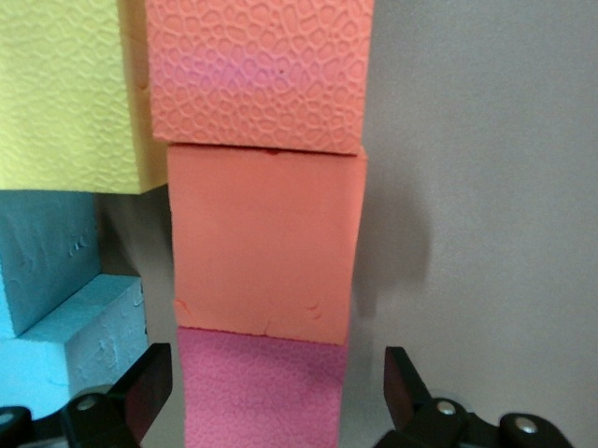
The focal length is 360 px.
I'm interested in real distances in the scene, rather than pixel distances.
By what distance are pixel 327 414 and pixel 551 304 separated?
0.12 m

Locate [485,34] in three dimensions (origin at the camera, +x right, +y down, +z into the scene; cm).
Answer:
(6.9, -7.4, 13.6)

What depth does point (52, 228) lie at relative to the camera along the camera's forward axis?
15.2 centimetres

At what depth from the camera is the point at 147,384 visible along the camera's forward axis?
0.13 m

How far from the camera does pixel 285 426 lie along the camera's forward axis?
13.0 centimetres

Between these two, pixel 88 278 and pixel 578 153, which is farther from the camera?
pixel 88 278

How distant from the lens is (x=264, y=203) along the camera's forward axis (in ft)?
0.34

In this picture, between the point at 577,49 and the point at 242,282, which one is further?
the point at 577,49

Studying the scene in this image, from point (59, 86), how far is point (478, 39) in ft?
0.47

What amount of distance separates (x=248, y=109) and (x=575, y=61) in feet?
0.42

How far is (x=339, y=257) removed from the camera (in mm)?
107

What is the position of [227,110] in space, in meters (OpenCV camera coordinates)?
(-0.020, -0.031, 0.097)

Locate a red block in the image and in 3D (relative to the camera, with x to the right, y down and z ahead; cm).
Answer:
(266, 392), at (-1.2, 5.8, 12.7)

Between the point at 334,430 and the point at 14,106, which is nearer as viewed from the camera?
the point at 14,106

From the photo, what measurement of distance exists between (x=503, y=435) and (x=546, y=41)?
0.447ft

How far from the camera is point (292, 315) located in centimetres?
11.5

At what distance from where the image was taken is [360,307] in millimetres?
175

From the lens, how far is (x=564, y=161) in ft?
0.48
